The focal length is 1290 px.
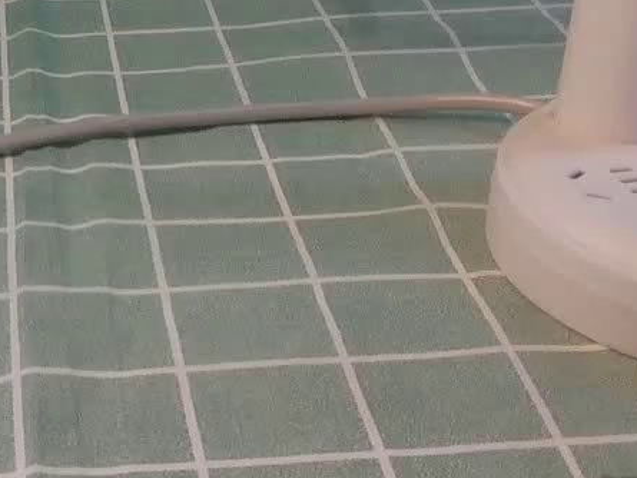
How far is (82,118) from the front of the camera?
487 mm

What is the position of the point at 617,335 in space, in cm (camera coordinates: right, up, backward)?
(8.5, -2.8, -39.1)

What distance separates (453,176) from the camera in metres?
0.471

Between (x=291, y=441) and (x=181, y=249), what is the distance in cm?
9.6

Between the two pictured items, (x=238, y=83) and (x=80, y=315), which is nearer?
(x=80, y=315)

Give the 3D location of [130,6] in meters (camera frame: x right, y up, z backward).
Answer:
(-0.084, 0.105, -0.580)

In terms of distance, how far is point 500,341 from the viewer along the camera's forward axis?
1.288ft

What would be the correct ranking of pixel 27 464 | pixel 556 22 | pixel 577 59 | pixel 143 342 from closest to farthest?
pixel 27 464, pixel 143 342, pixel 577 59, pixel 556 22

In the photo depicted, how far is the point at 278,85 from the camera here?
1.714ft

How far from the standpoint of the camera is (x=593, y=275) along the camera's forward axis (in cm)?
38.9

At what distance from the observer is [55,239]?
16.53 inches

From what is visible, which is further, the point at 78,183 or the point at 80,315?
the point at 78,183

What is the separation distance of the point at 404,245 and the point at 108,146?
0.119 metres

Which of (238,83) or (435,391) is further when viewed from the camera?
(238,83)

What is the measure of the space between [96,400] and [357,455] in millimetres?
73

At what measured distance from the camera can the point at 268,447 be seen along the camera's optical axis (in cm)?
34.5

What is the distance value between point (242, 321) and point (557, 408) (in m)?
0.092

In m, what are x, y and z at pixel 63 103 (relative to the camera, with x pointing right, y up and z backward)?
(-0.099, 0.054, -0.501)

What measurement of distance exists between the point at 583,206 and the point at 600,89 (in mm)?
47

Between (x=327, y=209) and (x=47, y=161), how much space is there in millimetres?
103

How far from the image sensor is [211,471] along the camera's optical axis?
0.335 metres

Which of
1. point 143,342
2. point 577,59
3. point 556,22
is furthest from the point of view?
point 556,22

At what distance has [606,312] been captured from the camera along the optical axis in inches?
15.35
